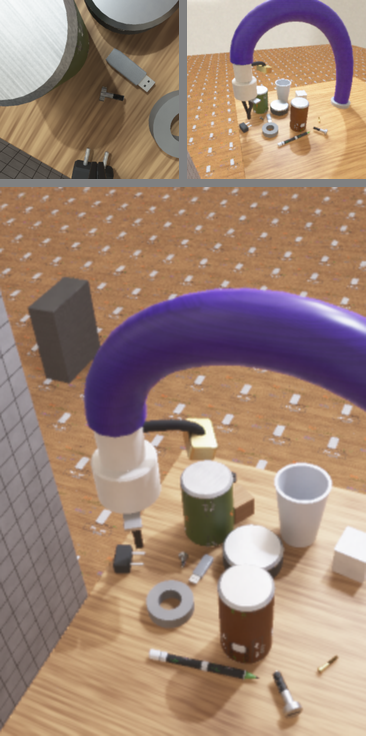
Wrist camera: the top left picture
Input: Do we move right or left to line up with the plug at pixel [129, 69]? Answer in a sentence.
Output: Compared with the jaws, the plug at pixel [129, 69] is off to the right.
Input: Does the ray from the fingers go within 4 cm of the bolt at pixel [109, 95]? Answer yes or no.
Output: No
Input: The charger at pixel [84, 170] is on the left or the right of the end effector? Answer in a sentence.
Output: Measured against the claw, the charger at pixel [84, 170] lies left.
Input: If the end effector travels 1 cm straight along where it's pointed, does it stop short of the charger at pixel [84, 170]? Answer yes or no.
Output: Yes
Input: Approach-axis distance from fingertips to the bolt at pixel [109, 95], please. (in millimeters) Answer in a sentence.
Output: To be level with the bolt at pixel [109, 95], the gripper must still advance 30 mm.
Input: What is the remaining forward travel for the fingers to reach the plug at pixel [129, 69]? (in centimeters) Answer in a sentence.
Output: Projected onto the approach axis, the distance from the fingertips to the plug at pixel [129, 69] comes to 3.2 cm.
